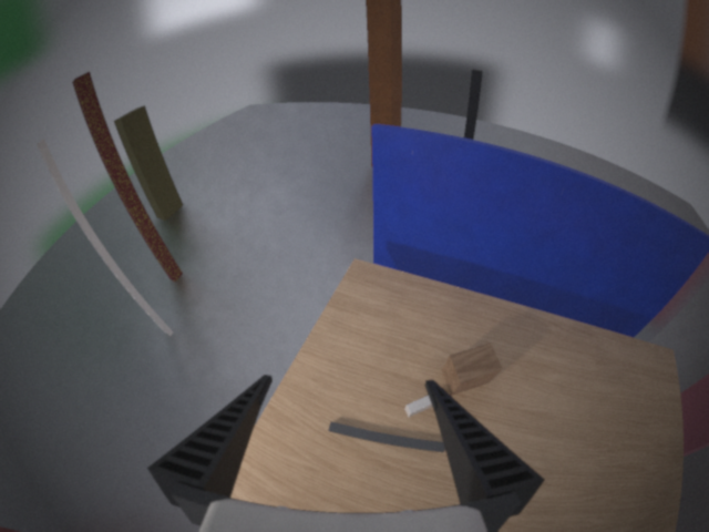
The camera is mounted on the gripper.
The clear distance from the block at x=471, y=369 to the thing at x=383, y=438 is 8.6 cm.
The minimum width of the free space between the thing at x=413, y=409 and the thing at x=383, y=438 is 3.6 cm.
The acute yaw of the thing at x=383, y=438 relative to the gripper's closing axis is 13°.
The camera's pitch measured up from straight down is 43°.
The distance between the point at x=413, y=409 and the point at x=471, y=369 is 11.1 cm.
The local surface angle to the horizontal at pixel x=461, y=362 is 0°.
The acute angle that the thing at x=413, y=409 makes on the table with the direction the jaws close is 21°.
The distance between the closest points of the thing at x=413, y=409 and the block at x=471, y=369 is 2.6 cm.
